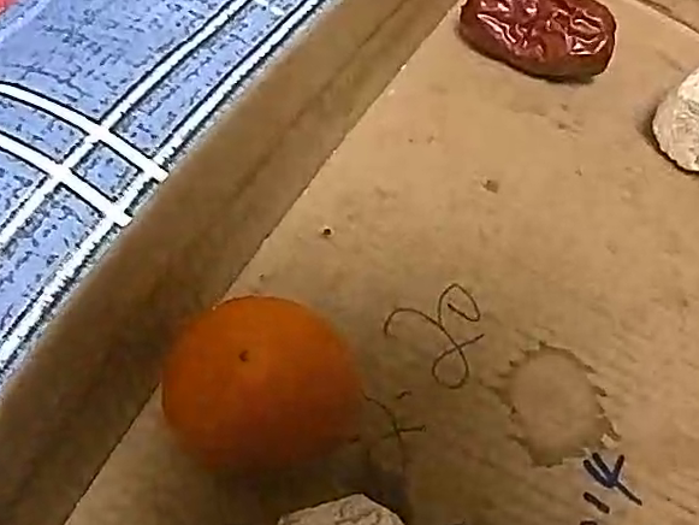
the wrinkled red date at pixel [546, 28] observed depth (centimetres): 18.5
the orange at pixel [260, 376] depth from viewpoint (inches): 4.6
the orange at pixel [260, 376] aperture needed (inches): 1.3
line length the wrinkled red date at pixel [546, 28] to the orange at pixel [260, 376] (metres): 0.134
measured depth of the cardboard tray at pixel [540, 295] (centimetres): 16.3
